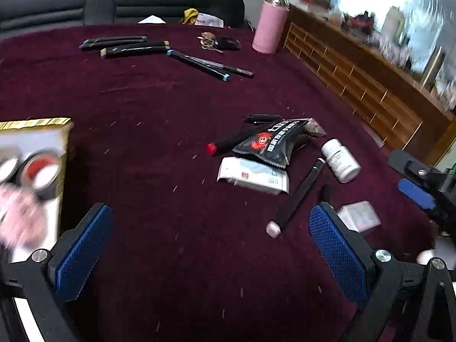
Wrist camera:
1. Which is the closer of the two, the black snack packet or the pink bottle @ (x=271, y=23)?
the black snack packet
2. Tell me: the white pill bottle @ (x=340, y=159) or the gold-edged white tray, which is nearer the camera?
the gold-edged white tray
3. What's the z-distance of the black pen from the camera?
about 0.255 m
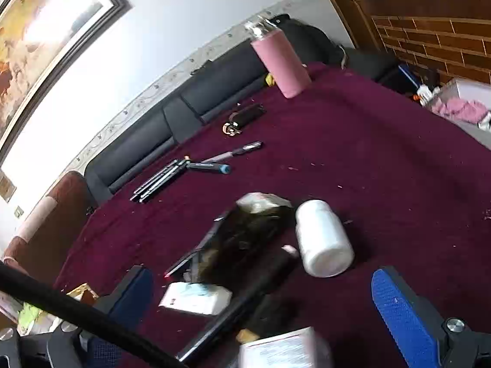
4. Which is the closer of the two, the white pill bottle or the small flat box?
the small flat box
